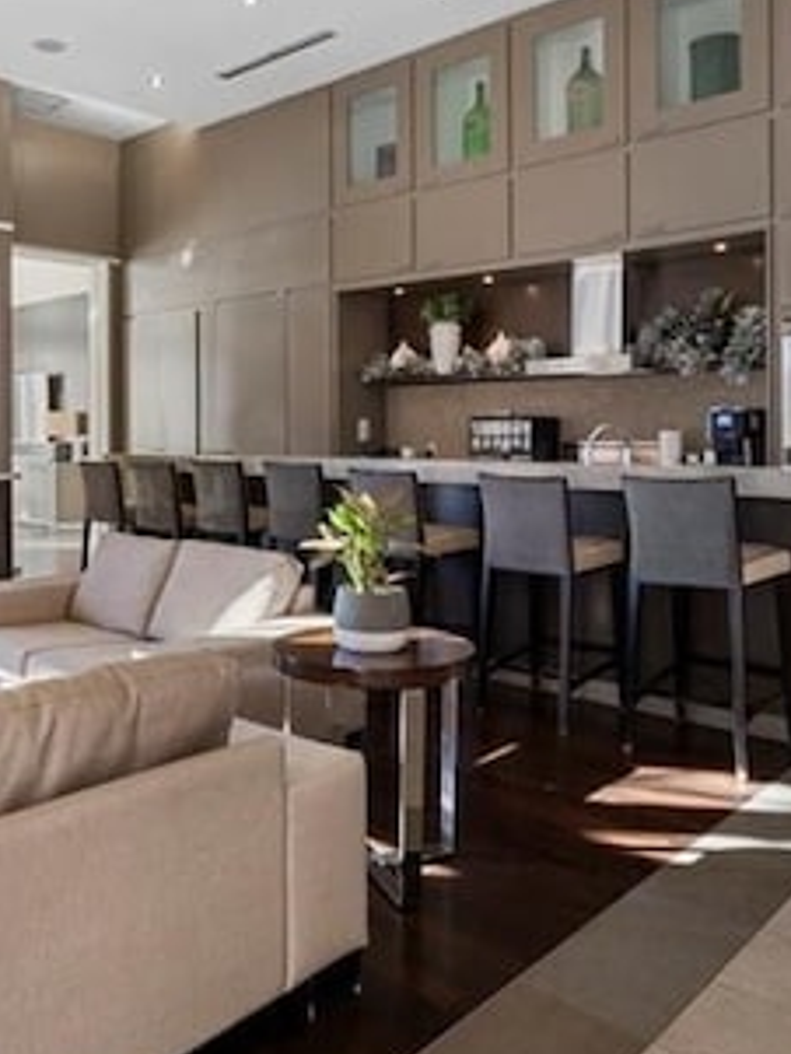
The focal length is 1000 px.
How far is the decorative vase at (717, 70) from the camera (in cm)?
568.0
